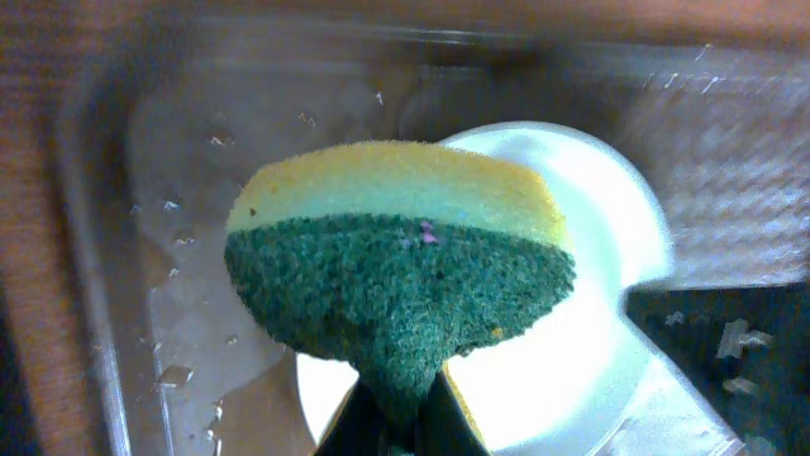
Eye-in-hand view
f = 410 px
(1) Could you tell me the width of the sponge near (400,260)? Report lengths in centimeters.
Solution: Approximately 5.3 cm.
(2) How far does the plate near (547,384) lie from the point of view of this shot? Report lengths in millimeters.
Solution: Approximately 227 mm.
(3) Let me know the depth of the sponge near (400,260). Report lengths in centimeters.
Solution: Approximately 6.7 cm.
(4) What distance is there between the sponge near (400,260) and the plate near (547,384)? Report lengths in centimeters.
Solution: Approximately 19.6 cm.
